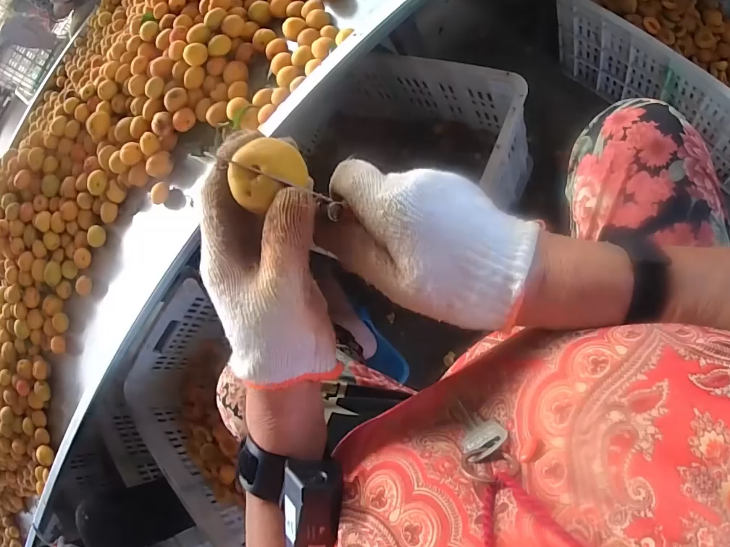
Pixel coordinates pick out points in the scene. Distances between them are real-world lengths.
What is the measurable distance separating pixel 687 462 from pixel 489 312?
0.398 feet

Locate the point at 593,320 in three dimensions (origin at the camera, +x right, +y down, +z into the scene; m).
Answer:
(0.116, 0.025, 0.206)

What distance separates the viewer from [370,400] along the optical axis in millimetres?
467

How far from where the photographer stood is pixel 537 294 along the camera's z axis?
211 millimetres

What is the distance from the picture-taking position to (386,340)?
881 mm

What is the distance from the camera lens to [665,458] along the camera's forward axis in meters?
0.127

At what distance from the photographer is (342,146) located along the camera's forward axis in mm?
1003

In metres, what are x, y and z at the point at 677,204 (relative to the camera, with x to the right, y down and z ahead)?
(0.262, -0.061, 0.305)

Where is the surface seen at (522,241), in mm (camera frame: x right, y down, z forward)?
(81, -17, 218)

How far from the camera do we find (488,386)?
9.52 inches

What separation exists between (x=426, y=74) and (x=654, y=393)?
67.5cm

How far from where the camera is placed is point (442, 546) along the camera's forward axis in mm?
173

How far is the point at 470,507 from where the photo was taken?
0.605 ft

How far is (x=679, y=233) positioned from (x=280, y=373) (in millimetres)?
329

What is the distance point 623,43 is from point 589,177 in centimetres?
45.6

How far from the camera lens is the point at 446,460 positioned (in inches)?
8.44

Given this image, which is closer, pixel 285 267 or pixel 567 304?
pixel 567 304

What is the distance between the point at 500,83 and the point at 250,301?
0.574 m

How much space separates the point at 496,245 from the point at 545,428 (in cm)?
9.4
